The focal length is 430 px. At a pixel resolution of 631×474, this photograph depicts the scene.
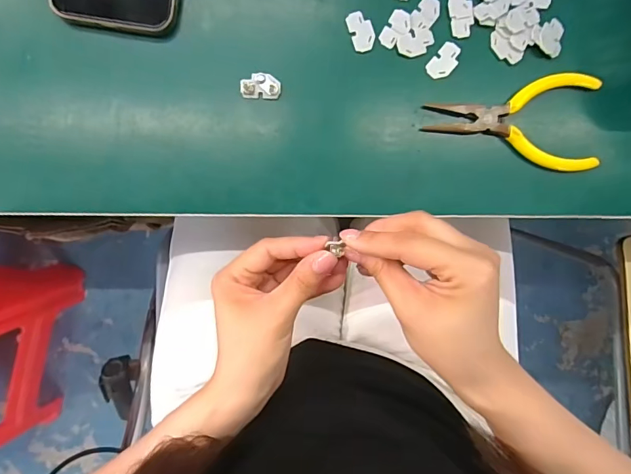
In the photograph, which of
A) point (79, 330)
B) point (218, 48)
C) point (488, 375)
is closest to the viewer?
point (488, 375)

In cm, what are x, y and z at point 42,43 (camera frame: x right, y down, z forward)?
(-18.2, -12.9, 28.6)

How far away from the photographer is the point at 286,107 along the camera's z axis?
292mm

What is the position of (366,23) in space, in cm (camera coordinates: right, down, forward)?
(3.5, -14.6, 28.9)

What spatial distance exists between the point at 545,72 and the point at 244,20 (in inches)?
8.36

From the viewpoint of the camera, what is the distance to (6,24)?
0.28 m

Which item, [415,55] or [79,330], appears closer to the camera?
[415,55]

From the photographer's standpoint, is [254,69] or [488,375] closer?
[488,375]

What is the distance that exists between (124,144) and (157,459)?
0.19 meters

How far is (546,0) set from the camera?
0.29 metres

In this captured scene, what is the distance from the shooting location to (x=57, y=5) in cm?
27.8

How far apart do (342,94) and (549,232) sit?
95.3cm

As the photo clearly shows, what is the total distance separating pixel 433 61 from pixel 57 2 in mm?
251

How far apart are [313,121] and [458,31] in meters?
0.12

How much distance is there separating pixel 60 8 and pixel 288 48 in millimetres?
150

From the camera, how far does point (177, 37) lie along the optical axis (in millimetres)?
289

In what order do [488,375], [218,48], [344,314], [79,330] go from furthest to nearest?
[79,330], [344,314], [218,48], [488,375]

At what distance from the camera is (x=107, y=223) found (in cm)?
64.0

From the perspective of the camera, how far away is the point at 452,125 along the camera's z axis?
0.29 meters

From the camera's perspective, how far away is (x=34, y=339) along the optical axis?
0.87 meters

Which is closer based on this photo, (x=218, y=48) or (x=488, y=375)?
(x=488, y=375)

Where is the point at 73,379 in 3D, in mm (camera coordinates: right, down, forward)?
(-565, 332, 1033)

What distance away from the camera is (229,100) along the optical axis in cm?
29.1
